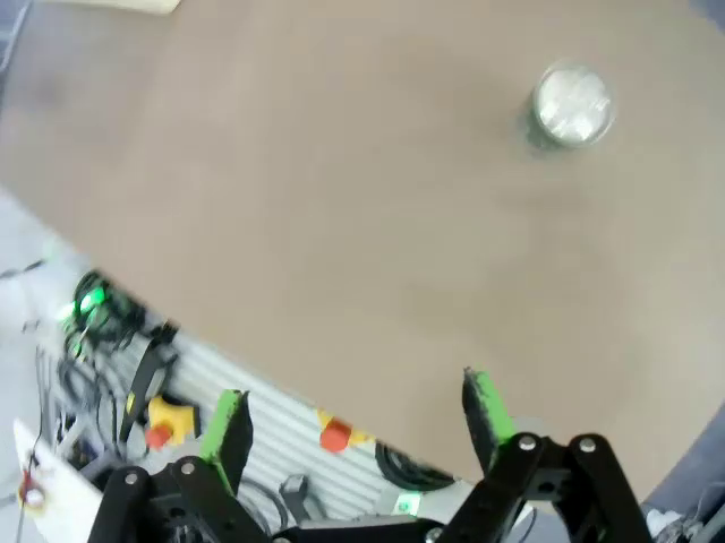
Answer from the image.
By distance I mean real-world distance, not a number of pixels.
So how far is point column 241, row 359 from point column 266, row 200? A rough figure will do. Spell it out. nineteen centimetres
Can you tell how far point column 470, row 321 is from the camera? A rough figure will do. Spell it out. thirty-nine centimetres
How far does point column 241, row 359 lie from the point of view of this shot? A rough figure will do. Spell it out. forty-five centimetres
Camera-to-point column 269, row 484 range? A rough figure will do. Spell it out. sixty-six centimetres
Please determine how far apart point column 677, row 166 and point column 269, row 484 are. A rough figure will do. Spell it out. seventy-eight centimetres
